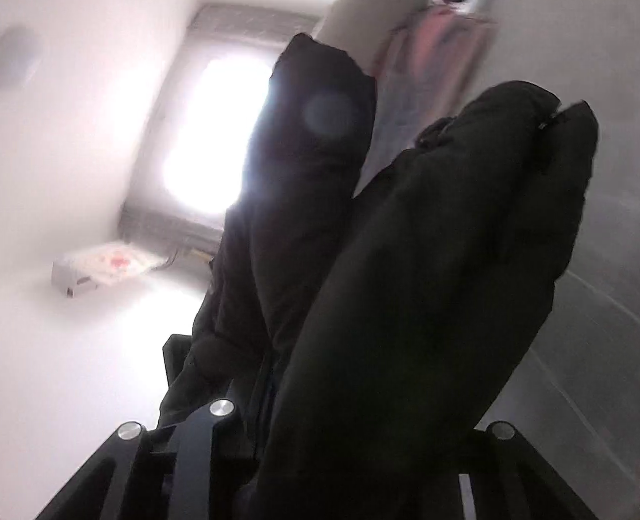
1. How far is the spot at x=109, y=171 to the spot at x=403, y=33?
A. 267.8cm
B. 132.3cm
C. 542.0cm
A.
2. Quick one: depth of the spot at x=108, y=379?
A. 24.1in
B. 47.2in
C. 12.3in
B.
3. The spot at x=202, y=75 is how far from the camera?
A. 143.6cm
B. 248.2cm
B.
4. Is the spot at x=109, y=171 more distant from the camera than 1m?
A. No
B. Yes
B.
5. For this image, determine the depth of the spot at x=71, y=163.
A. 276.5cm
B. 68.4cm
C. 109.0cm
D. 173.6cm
D.
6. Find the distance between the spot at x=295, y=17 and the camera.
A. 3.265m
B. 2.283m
B.
